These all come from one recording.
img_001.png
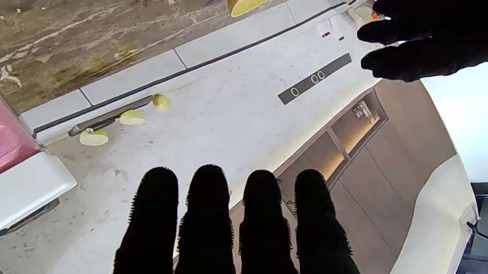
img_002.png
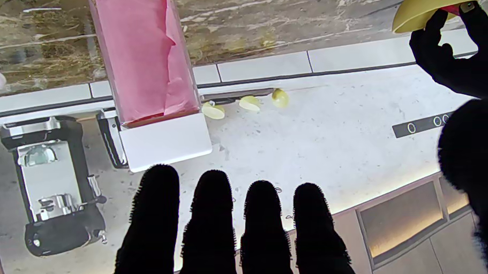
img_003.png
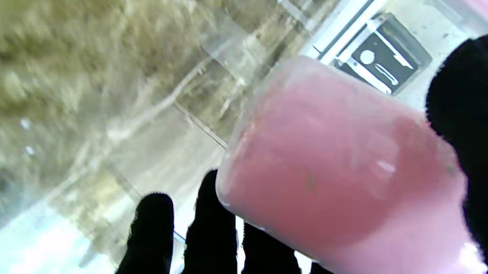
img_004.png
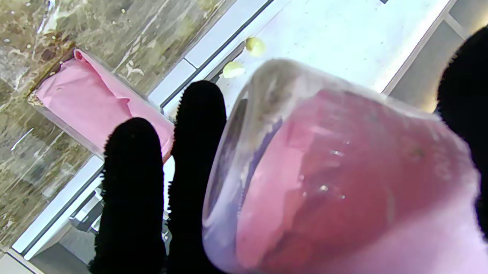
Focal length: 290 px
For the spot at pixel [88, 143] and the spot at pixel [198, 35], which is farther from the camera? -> spot at pixel [198, 35]
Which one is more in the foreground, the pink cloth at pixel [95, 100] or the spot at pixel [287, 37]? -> pink cloth at pixel [95, 100]
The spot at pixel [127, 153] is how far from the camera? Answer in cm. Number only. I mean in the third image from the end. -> 21.0
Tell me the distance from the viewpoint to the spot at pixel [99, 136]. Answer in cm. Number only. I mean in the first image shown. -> 59.9
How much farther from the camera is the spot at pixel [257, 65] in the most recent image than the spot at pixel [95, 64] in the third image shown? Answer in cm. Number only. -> 55.1
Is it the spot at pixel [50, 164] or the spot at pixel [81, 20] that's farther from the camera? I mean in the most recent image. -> spot at pixel [50, 164]
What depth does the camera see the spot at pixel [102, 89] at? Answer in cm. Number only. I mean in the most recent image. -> 23.6
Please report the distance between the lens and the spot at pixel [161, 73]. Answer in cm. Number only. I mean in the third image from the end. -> 21.5
